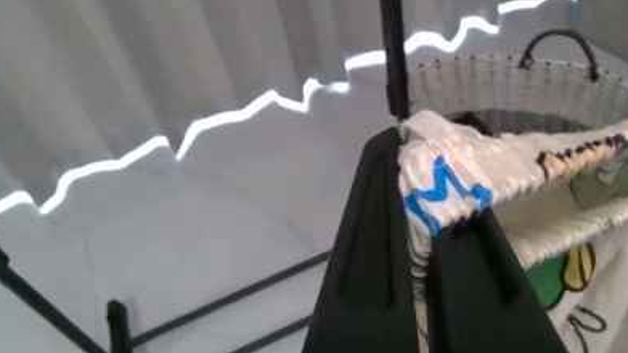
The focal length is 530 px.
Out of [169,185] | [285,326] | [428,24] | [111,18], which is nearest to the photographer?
[285,326]

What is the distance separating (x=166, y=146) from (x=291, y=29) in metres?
0.519

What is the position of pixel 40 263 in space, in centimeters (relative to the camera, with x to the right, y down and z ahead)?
(-70.0, 22.6, 142.1)

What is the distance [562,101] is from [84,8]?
1.148 meters

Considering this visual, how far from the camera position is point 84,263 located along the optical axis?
4.586 ft

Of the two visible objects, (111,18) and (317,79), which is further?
(317,79)

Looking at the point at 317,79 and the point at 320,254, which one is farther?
the point at 317,79

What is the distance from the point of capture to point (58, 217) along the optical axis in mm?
1526

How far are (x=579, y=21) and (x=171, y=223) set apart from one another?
1.485 meters

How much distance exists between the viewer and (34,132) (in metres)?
1.496

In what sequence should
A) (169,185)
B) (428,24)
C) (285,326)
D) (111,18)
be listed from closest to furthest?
(285,326), (111,18), (169,185), (428,24)

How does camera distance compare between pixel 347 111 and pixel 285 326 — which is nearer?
pixel 285 326

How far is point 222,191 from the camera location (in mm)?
1495

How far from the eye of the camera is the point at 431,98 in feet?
3.582

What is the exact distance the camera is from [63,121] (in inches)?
59.16

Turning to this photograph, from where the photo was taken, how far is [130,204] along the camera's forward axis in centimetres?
151.6

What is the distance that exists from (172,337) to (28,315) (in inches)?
15.11

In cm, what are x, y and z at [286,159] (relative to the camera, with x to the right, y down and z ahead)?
(-7.3, -4.8, 154.0)

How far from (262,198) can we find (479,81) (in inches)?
26.63

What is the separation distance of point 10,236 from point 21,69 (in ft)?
1.518

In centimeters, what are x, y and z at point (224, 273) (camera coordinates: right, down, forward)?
(-21.3, 23.7, 130.5)

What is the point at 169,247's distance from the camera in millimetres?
1389

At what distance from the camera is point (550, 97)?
1022mm
